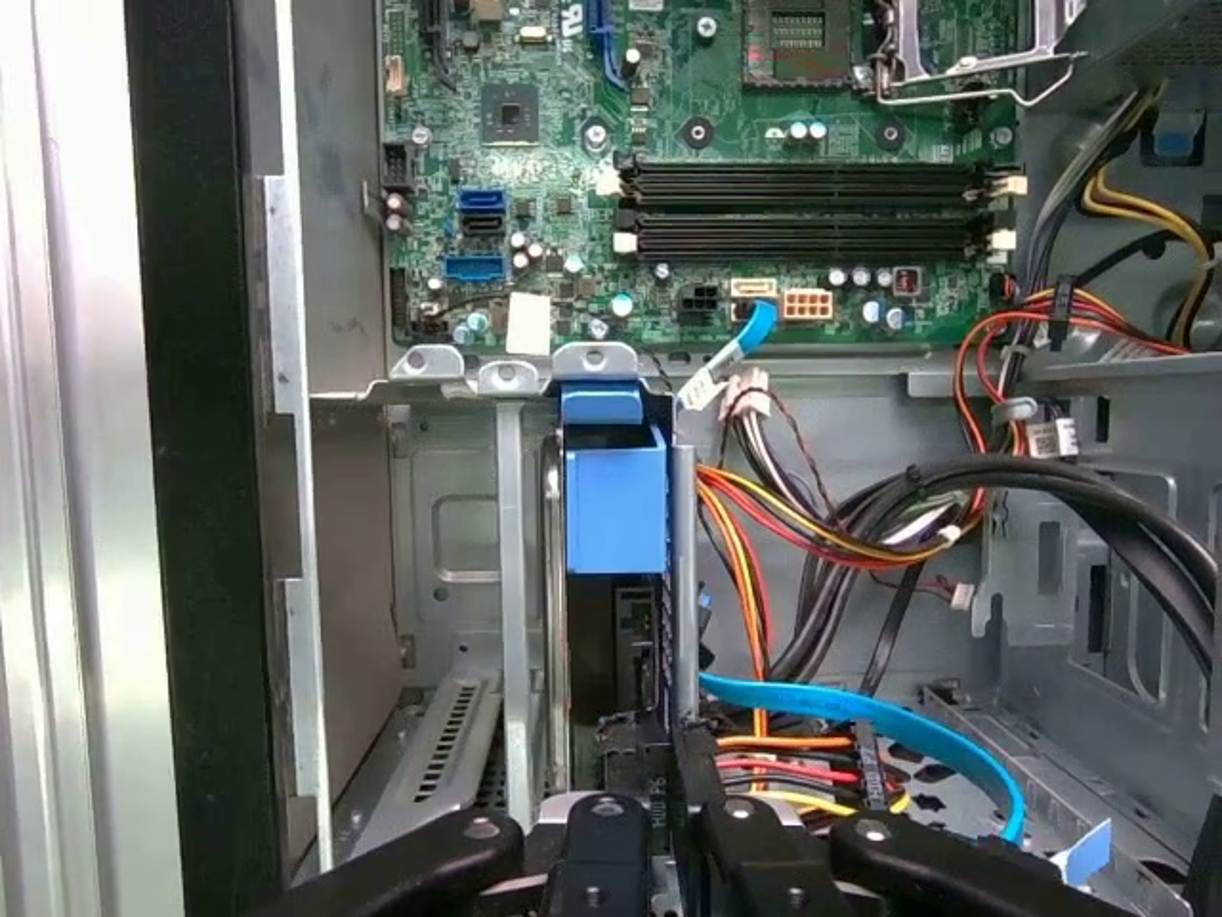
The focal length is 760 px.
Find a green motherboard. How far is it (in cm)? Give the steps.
Pixel: (541, 115)
Endpoints: (382, 176), (980, 176)
Size in pixels = 980 − 382 = 598 px
True size ≈ 22.5 cm
Distance from the camera = focal length × true size ÷ size in pixels = 760 × 22.5 ÷ 598 = 28.6 cm
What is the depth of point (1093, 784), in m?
0.247
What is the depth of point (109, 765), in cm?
31.8
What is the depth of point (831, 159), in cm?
28.9
